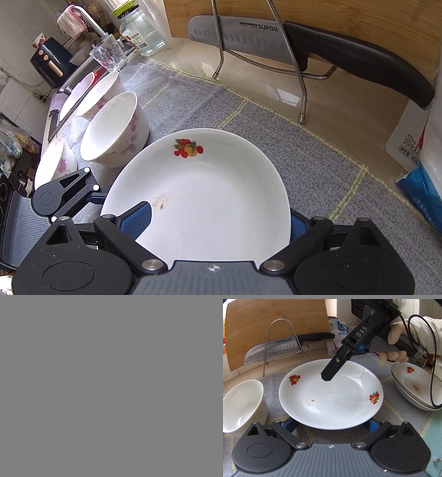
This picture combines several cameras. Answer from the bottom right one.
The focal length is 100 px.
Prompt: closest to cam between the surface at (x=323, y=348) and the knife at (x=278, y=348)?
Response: The knife at (x=278, y=348).

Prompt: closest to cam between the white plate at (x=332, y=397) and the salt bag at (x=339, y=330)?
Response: The white plate.

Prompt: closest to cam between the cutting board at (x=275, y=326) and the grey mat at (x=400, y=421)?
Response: The grey mat.

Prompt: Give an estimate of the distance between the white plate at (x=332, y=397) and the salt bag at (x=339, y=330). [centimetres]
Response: 27.2cm.

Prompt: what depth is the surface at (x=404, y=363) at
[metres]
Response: 0.243m.

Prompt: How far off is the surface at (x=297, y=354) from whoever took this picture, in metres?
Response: 0.360m.

